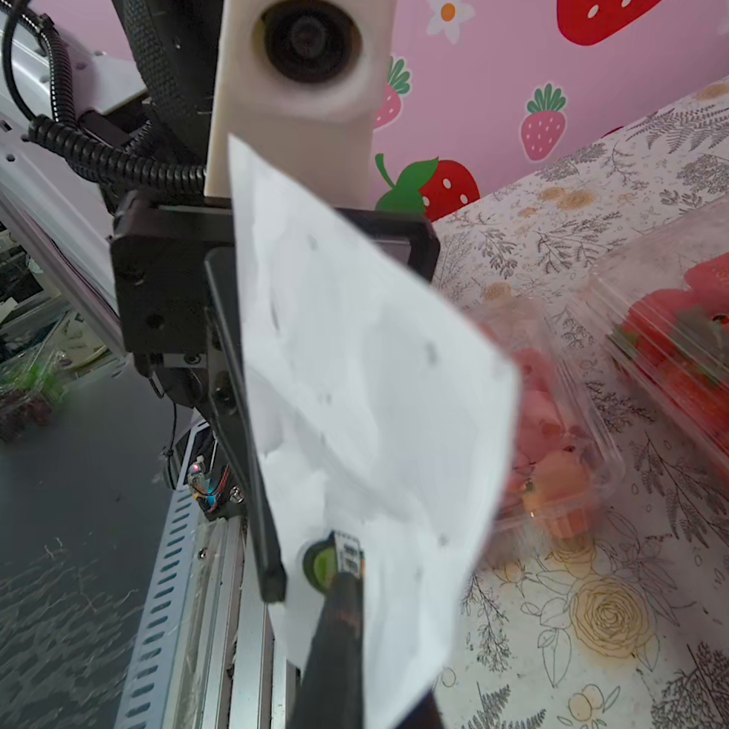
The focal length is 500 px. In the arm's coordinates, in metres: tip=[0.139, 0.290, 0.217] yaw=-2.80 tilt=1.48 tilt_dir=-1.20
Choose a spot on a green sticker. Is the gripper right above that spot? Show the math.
Green sticker: pixel (326, 563)
Going straight down, the gripper lands: below the image
Error right in the image ≈ -0.001 m
Error up in the image ≈ -0.002 m
Image right, in the arm's axes = (cos(yaw), sin(yaw)) = (cos(-2.80), sin(-2.80)) = (-0.942, -0.335)
Image up, in the arm's axes = (-sin(yaw), cos(yaw)) = (0.335, -0.942)
Move = error right * image right + error up * image up = -0.001 * (-0.942, -0.335) + (-0.002) * (0.335, -0.942) = (0.000, 0.002) m
Goal = tip + move = (0.139, 0.290) + (0.000, 0.002) = (0.139, 0.292) m
Length of the move = sqrt(0.000^2 + 0.002^2) = 0.002 m
Lined up (within 0.02 m)? 0.002 < 0.02, so yes
